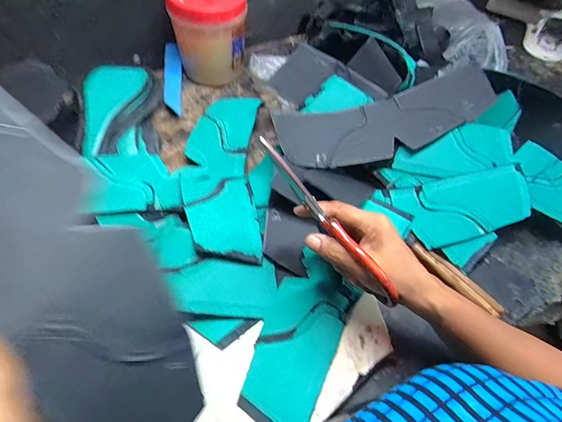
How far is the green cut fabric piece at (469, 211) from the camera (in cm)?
45.1
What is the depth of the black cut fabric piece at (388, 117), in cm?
46.6
